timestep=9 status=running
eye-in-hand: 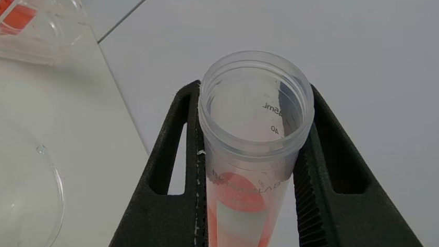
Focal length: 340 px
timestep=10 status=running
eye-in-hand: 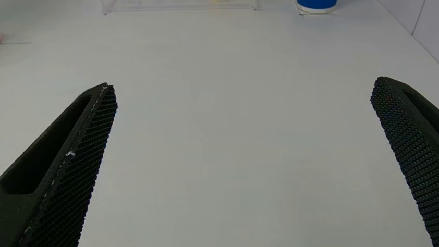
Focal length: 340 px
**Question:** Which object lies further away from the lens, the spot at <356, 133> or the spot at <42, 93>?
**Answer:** The spot at <42, 93>.

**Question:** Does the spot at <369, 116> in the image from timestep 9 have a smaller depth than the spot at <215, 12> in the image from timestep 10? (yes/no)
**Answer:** Yes.

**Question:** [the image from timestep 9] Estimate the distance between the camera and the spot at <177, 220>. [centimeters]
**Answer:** Approximately 7.7 cm.

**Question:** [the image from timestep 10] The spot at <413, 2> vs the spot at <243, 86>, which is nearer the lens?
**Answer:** The spot at <243, 86>.

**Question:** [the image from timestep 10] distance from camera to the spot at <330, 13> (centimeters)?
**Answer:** Approximately 49.3 cm.

